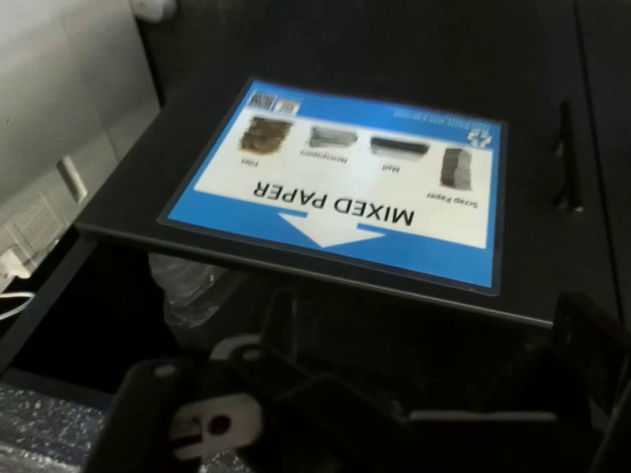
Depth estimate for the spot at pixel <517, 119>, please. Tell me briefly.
The depth at the spot at pixel <517, 119> is 51.1 centimeters.
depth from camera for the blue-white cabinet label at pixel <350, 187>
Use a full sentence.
The z-distance from the camera to the blue-white cabinet label at pixel <350, 187> is 44.8 centimeters.
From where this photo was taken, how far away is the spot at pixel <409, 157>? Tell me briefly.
The depth of the spot at pixel <409, 157> is 47.4 centimeters.
